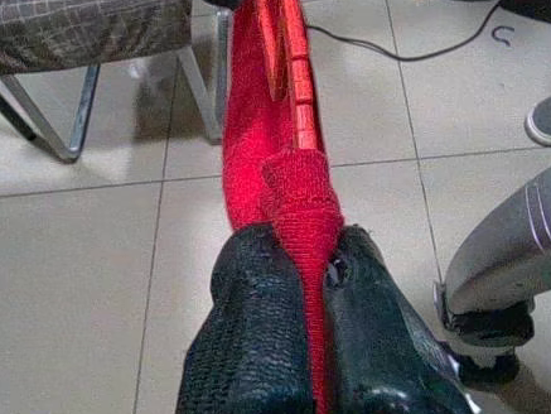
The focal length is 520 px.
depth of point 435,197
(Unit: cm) Looks like 97.4 cm.
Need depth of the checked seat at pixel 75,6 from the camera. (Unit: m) Estimated at 0.870 m.
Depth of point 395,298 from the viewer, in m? Looks like 0.068 m.
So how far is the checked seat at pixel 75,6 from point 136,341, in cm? Somewhere around 61.3 cm.
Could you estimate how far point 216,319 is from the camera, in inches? It's 2.7 in away.
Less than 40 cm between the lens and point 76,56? nope
